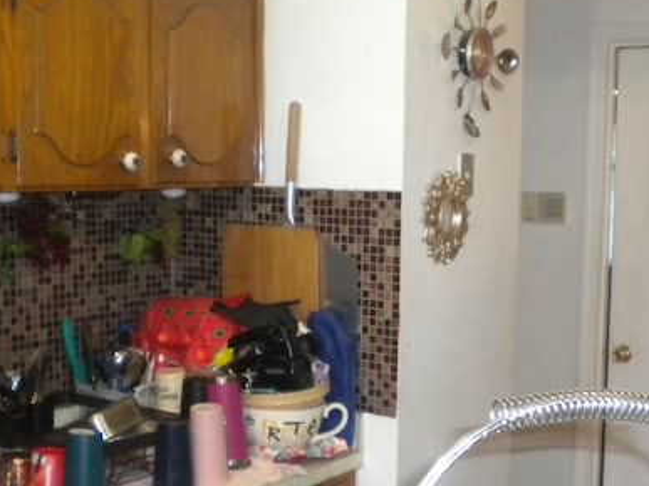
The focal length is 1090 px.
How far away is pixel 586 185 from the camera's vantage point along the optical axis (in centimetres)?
375

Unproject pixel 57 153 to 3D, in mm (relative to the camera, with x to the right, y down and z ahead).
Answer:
(-557, -187, 2317)

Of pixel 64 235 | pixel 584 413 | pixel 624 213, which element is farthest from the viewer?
pixel 624 213

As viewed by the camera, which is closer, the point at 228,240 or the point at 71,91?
the point at 71,91

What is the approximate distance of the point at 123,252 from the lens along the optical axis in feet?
9.37

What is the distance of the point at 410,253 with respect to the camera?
2.62 meters

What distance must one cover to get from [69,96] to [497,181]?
1246 millimetres

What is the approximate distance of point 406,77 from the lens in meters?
2.58

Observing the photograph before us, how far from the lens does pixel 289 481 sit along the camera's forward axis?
2.40 m

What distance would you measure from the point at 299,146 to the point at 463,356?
70 centimetres

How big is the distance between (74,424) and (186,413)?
0.81ft

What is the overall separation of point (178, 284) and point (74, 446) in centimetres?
105

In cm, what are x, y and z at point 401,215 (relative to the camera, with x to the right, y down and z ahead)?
(18, -7, 259)

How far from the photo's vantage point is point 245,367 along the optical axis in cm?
257

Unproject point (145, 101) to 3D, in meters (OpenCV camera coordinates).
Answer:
(-0.41, -0.32, 2.51)

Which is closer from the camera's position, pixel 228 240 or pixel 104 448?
pixel 104 448

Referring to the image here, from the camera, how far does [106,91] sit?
242 cm

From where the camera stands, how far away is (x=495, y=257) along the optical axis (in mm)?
3033

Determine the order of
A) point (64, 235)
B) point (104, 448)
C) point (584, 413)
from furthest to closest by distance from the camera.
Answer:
1. point (64, 235)
2. point (104, 448)
3. point (584, 413)

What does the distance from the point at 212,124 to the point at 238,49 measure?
215 millimetres

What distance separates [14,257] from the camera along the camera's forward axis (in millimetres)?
2566

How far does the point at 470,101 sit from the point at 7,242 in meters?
1.21

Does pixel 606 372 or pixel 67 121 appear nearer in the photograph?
pixel 67 121
